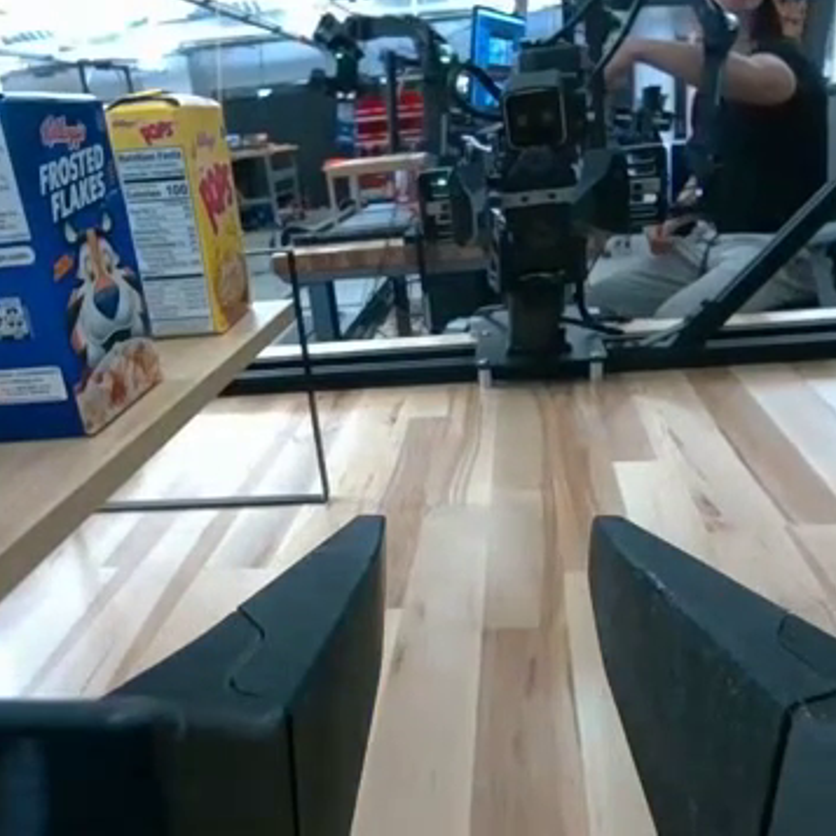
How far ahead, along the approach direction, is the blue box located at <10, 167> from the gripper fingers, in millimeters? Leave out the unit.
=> 166
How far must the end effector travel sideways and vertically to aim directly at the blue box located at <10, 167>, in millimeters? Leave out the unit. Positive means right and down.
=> [-149, -49]
